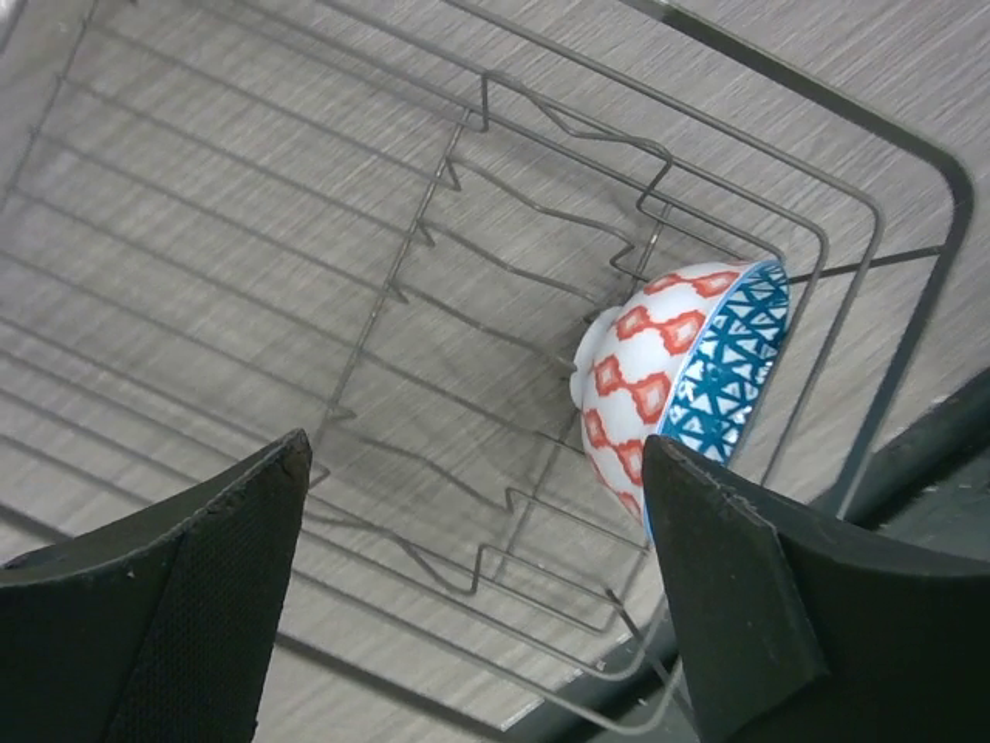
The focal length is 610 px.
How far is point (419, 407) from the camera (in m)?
0.314
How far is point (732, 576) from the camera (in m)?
0.099
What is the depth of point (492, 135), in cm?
31.6
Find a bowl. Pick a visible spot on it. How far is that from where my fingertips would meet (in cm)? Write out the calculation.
Where the fingertips would meet: at (482, 449), depth ≈ 14.9 cm
Bowl: at (675, 362), depth ≈ 19.3 cm
Ahead = object depth - fingertip depth = 19.3 - 14.9 = 4.4 cm
Right of the fingertips ≈ 6.0 cm
Down from the fingertips ≈ -2.2 cm
Total distance = sqrt(ahead^2 + right^2 + down^2) = sqrt(4.4^2 + 6.0^2 + (-2.2)^2) = 7.8 cm
